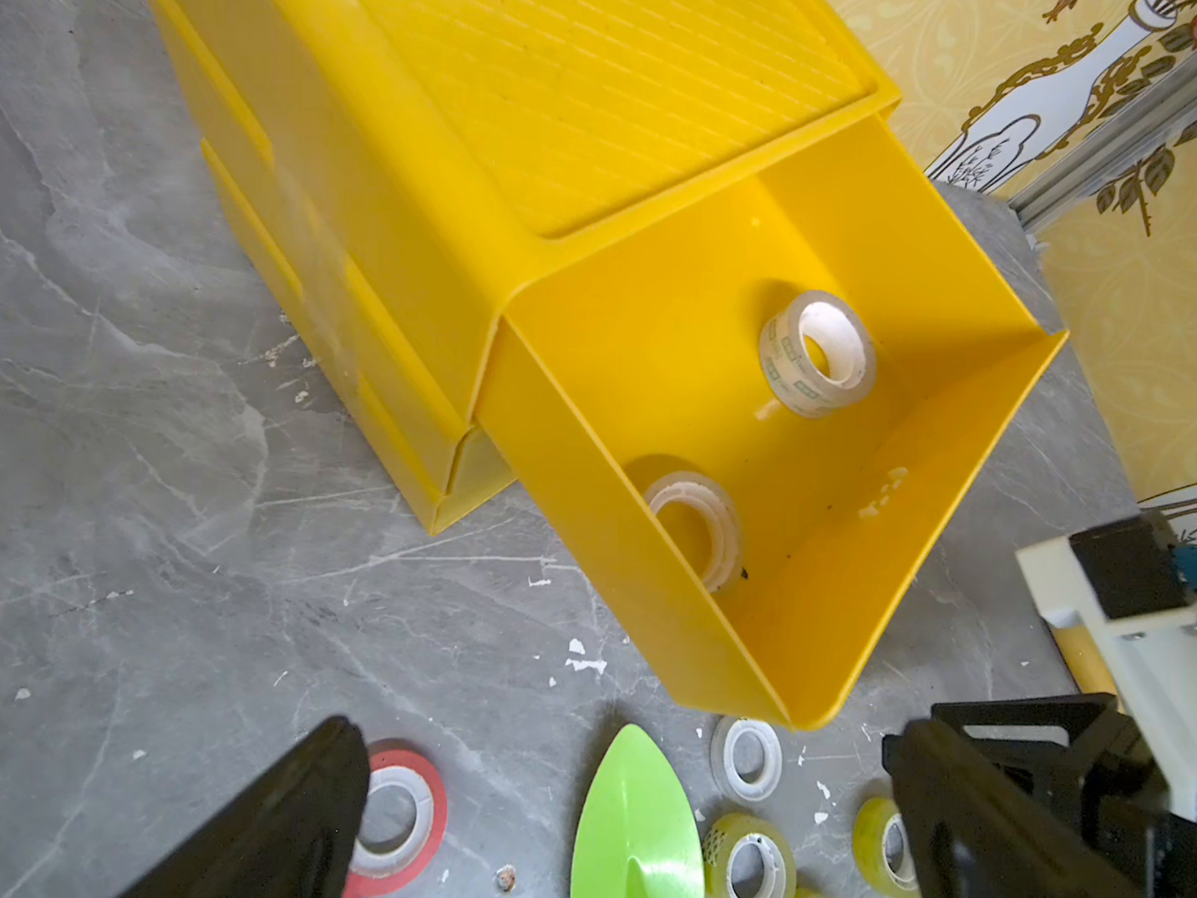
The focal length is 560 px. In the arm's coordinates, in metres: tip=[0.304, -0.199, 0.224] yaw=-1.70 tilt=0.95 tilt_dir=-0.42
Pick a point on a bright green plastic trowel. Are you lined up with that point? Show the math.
Bright green plastic trowel: at (637, 846)
Spot straight below the gripper: (463, 719)
Gap right in the image ≈ 0.093 m
Gap up in the image ≈ -0.057 m
Image right, in the arm's axes = (cos(yaw), sin(yaw)) = (cos(-1.70), sin(-1.70)) = (-0.129, -0.992)
Image up, in the arm's axes = (-sin(yaw), cos(yaw)) = (0.992, -0.129)
Move = gap right × image right + gap up × image up = 0.093 × (-0.129, -0.992) + (-0.057) × (0.992, -0.129) = (-0.069, -0.085) m
Target = tip + move = (0.304, -0.199) + (-0.069, -0.085) = (0.235, -0.284) m
Distance to move = √((-0.069)² + (-0.085)²) = 0.109 m
Lined up (within 0.02 m)? 0.109 ≥ 0.02, so no
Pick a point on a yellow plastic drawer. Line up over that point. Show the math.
Yellow plastic drawer: at (626, 393)
Spot straight below the gripper: (463, 719)
Gap right in the image ≈ 0.029 m
Gap up in the image ≈ 0.103 m
Image right, in the arm's axes = (cos(yaw), sin(yaw)) = (cos(-1.70), sin(-1.70)) = (-0.129, -0.992)
Image up, in the arm's axes = (-sin(yaw), cos(yaw)) = (0.992, -0.129)
Move = gap right × image right + gap up × image up = 0.029 × (-0.129, -0.992) + 0.103 × (0.992, -0.129) = (0.098, -0.042) m
Target = tip + move = (0.304, -0.199) + (0.098, -0.042) = (0.402, -0.241) m
Distance to move = √(0.098² + (-0.042)²) = 0.107 m
Lined up already (within 0.02 m)? 0.107 ≥ 0.02, so no
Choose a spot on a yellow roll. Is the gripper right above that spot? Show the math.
Yellow roll: at (882, 853)
Spot straight below the gripper: (463, 719)
Gap right in the image ≈ 0.239 m
Gap up in the image ≈ -0.069 m
Image right, in the arm's axes = (cos(yaw), sin(yaw)) = (cos(-1.70), sin(-1.70)) = (-0.129, -0.992)
Image up, in the arm's axes = (-sin(yaw), cos(yaw)) = (0.992, -0.129)
Move = gap right × image right + gap up × image up = 0.239 × (-0.129, -0.992) + (-0.069) × (0.992, -0.129) = (-0.099, -0.228) m
Target = tip + move = (0.304, -0.199) + (-0.099, -0.228) = (0.205, -0.427) m
Distance to move = √((-0.099)² + (-0.228)²) = 0.249 m
Lined up (within 0.02 m)? 0.249 ≥ 0.02, so no
